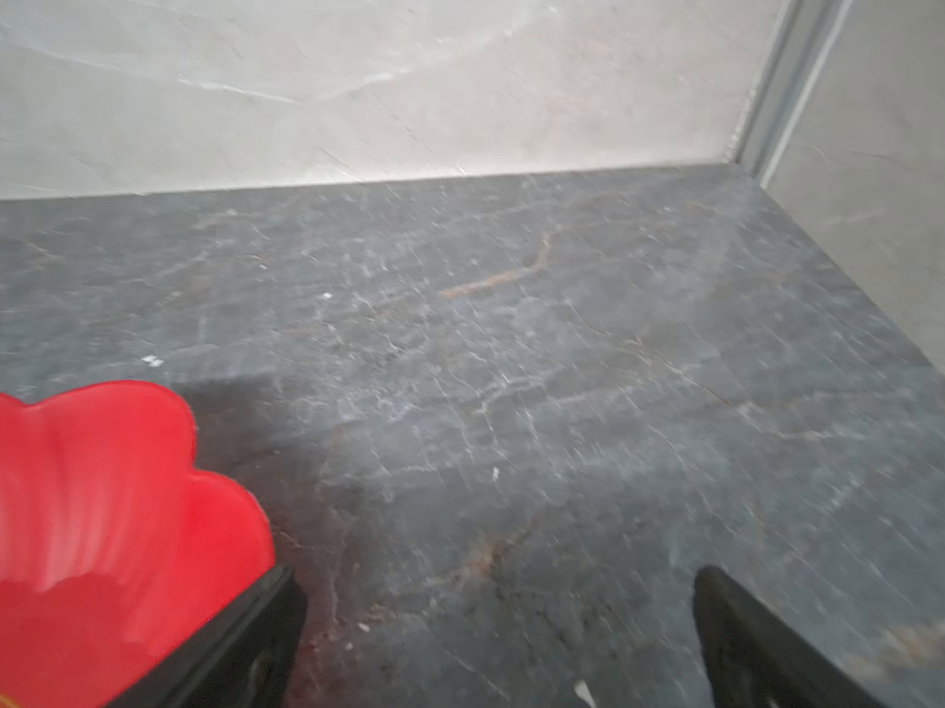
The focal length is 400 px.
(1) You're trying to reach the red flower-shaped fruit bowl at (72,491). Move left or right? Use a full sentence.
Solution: To reach the red flower-shaped fruit bowl at (72,491), the hand has to go left.
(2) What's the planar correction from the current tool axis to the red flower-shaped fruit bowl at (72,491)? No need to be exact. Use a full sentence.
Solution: The sideways and vertical offset from the gripper's axis to the red flower-shaped fruit bowl at (72,491) is 18 centimeters left and 4 centimeters down.
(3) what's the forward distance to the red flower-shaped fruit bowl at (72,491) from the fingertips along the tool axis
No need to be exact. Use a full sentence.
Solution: Projected onto the approach axis, the distance from the fingertips to the red flower-shaped fruit bowl at (72,491) comes to 7 centimeters.
